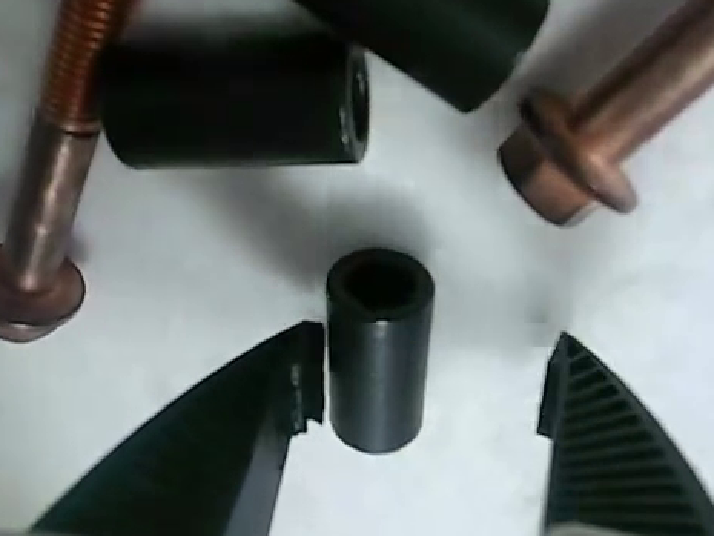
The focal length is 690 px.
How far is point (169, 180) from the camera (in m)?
0.12
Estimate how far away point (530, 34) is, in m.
0.08
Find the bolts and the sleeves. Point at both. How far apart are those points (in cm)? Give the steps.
Bolts: pixel (60, 155), depth: about 10.7 cm
Sleeves: pixel (229, 103), depth: about 9.0 cm
Difference in the image plane: about 3.0 cm
Depth difference = 10.7 - 9.0 = 1.7 cm
Straight-line distance = sqrt(difference in the image plane^2 + depth difference^2) = sqrt(3.0^2 + 1.7^2) = 3.4 cm
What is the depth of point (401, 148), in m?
0.11
